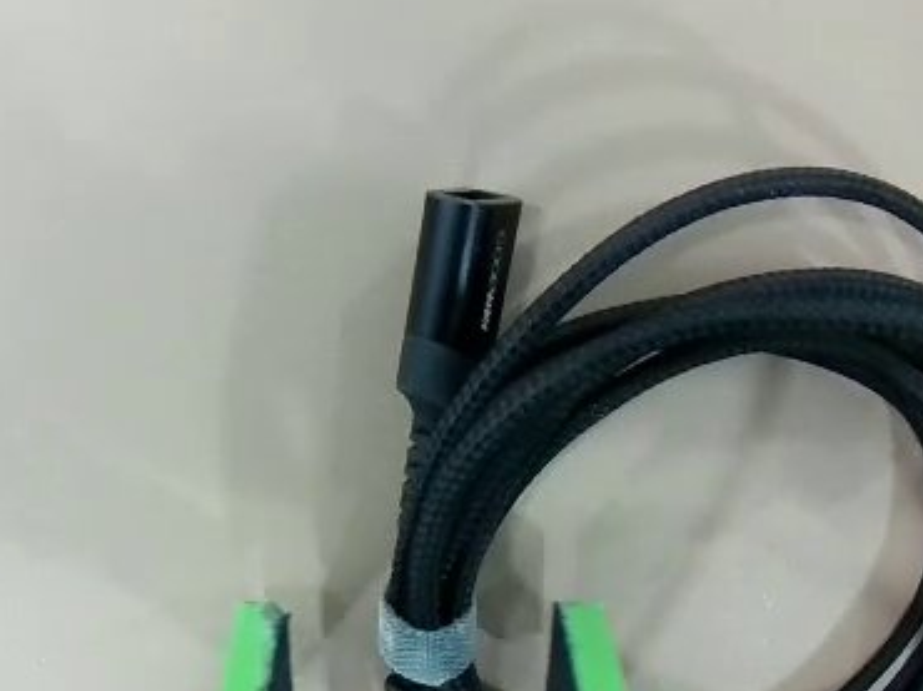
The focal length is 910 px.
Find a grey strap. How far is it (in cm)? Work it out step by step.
Position in the image: (425, 657)
Edge pixels: (377, 642), (474, 645)
Apparent size = sqrt((474 - 377)**2 + (645 - 642)**2) = 97 px
Actual size ~ 1.5 cm
Distance = focal length * actual size / apparent size = 910 * 1.5 / 97 = 14.1 cm
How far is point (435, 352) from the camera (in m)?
0.13
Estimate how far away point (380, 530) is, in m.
0.15
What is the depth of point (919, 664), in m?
0.16
